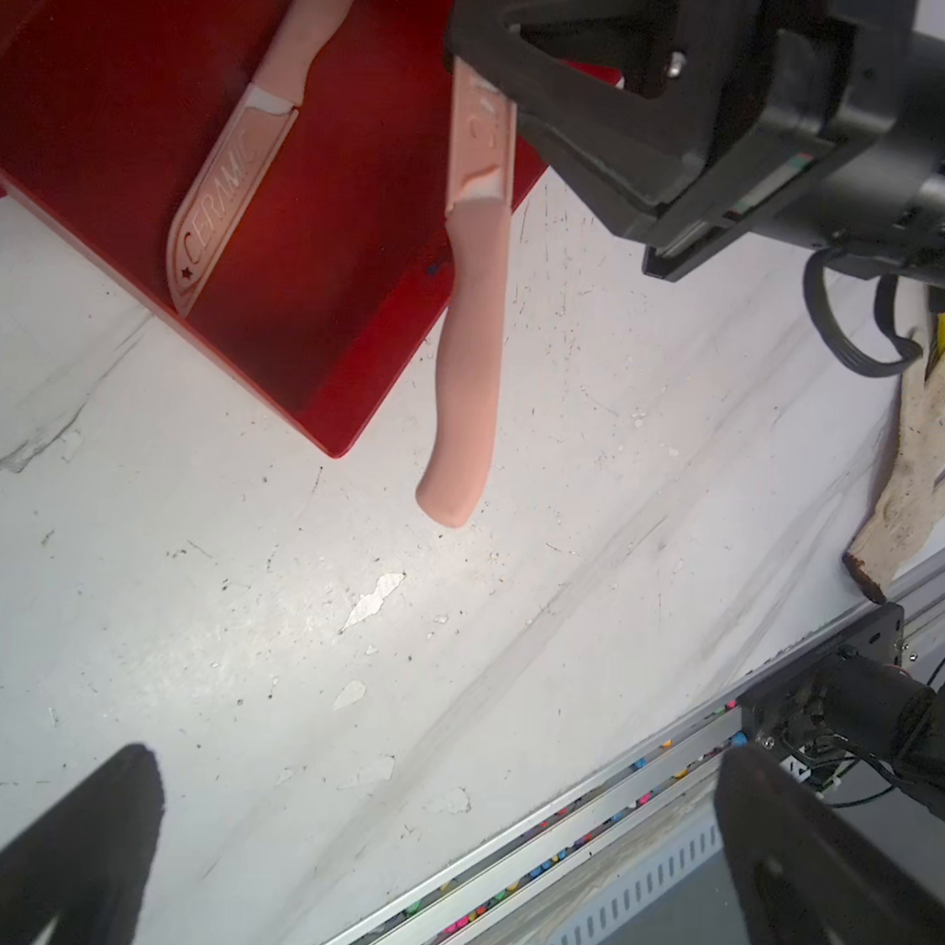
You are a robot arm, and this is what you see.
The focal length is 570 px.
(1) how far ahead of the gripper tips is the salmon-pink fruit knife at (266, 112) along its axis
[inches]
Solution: Around 7.5 inches forward.
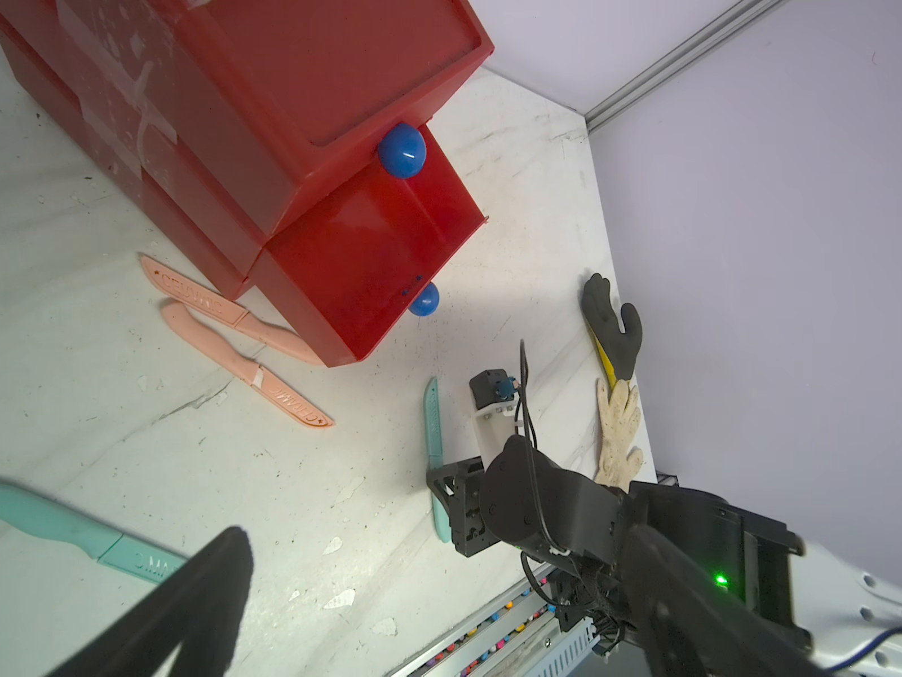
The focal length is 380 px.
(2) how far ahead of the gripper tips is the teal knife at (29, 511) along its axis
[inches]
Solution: Around 4.3 inches forward.
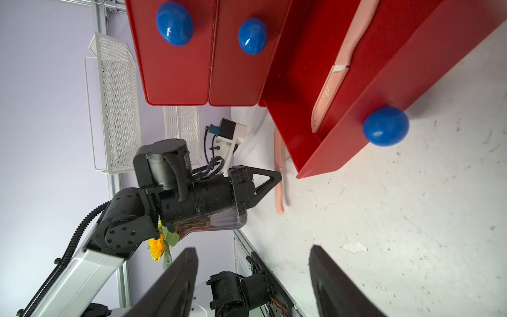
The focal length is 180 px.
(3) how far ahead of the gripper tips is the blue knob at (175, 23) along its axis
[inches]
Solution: Around 4.5 inches forward.
